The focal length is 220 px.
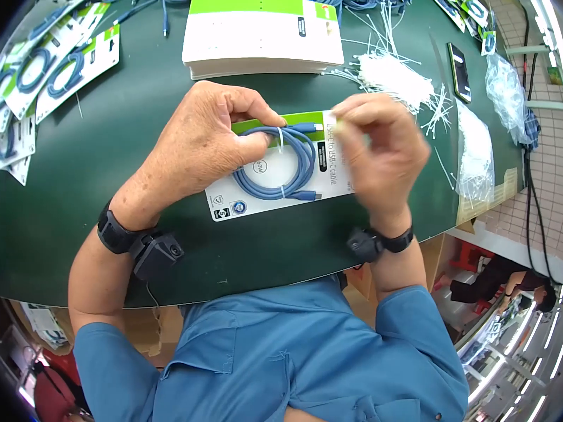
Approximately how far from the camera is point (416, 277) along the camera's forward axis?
11.71 inches

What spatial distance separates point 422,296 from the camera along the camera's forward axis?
0.271 metres

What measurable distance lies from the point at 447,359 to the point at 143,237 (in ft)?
1.164

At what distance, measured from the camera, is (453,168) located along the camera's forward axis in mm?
358

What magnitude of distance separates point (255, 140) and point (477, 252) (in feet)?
7.146

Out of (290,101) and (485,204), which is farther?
(485,204)

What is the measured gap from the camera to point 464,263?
4.786 feet

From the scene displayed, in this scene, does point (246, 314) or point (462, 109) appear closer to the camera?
point (246, 314)

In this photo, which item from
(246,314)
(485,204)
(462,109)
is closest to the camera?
(246,314)

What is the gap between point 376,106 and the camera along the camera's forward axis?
143 mm

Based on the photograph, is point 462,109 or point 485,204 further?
point 485,204

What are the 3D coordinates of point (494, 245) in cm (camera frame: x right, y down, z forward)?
(134.7, 23.0, 84.5)

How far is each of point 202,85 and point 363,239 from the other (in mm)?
240

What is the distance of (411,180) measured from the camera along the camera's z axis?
0.176m

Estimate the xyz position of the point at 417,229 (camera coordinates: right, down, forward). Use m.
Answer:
(0.267, 0.038, 0.364)

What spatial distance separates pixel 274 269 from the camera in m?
0.306

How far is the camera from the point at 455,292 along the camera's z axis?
5.009ft

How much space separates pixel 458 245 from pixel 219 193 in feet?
7.455

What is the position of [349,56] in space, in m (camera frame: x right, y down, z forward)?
(0.104, -0.243, 0.264)

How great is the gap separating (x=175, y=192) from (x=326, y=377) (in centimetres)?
21.1

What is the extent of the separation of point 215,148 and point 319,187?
12.5 cm

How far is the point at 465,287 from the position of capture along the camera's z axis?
1.555 m

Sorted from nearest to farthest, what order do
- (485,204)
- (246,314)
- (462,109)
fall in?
(246,314)
(462,109)
(485,204)
